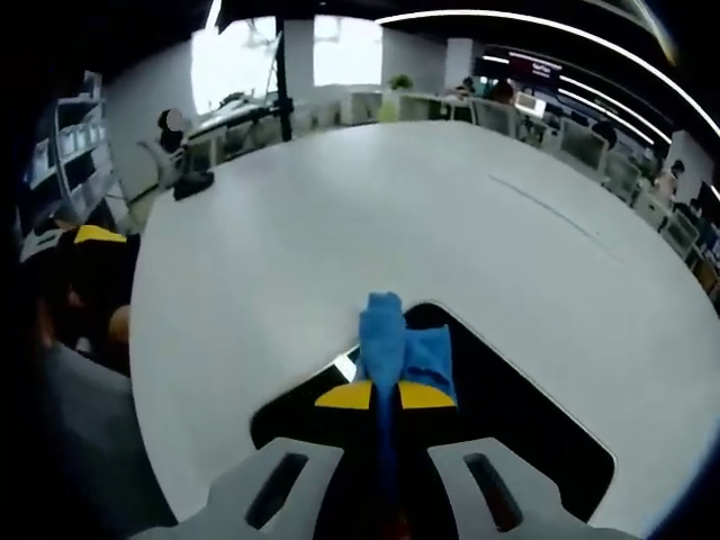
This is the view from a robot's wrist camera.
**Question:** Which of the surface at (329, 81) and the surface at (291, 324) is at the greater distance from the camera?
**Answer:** Depth comparison of the surface at (329, 81) and the surface at (291, 324): the farther is the surface at (329, 81).

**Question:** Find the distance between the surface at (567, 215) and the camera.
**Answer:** In camera coordinates, the surface at (567, 215) has a depth of 30.9 cm.

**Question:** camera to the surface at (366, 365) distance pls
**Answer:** The surface at (366, 365) sits 11.4 cm from the camera.

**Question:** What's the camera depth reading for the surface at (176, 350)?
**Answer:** The surface at (176, 350) has a depth from the camera of 14.0 cm.

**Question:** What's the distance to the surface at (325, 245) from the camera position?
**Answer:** The surface at (325, 245) is at a depth of 22.8 cm.

